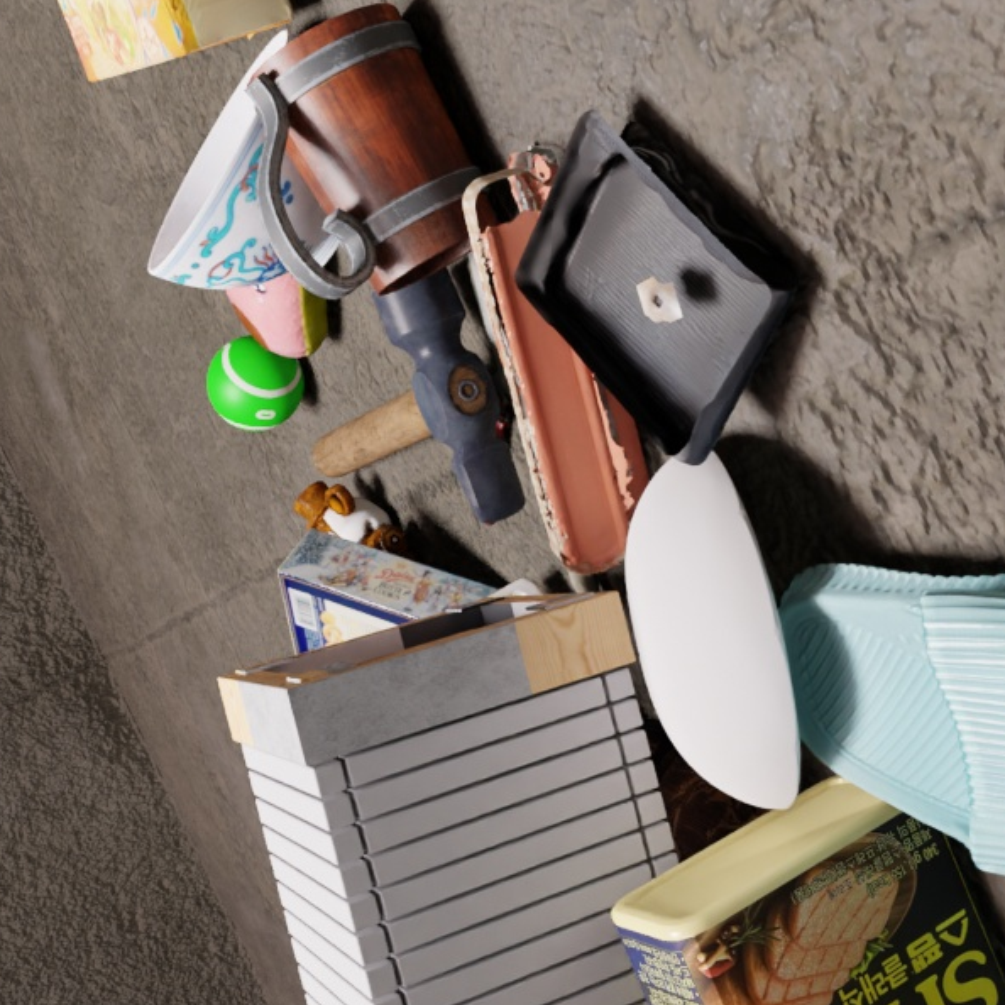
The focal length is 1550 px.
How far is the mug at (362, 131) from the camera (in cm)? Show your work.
Edges: (297, 34), (412, 282)
Physical span: about 12.4 cm
Span in pixels = sqrt((412 - 297)^2 + (282 - 34)^2) = 273 px
Distance from the camera = focal length * physical span / span in pixels = 1550 * 12.4 / 273 = 70.4 cm
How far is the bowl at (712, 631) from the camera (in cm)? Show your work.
Edges: (674, 456), (751, 806)
Physical span: about 14.4 cm
Span in pixels = sqrt((751 - 674)^2 + (806 - 456)^2) = 358 px
Distance from the camera = focal length * physical span / span in pixels = 1550 * 14.4 / 358 = 62.3 cm
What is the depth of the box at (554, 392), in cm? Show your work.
Edges: (494, 171), (617, 566)
Physical span: about 18.2 cm
Span in pixels = sqrt((617 - 494)^2 + (566 - 171)^2) = 414 px
Distance from the camera = focal length * physical span / span in pixels = 1550 * 18.2 / 414 = 68.1 cm
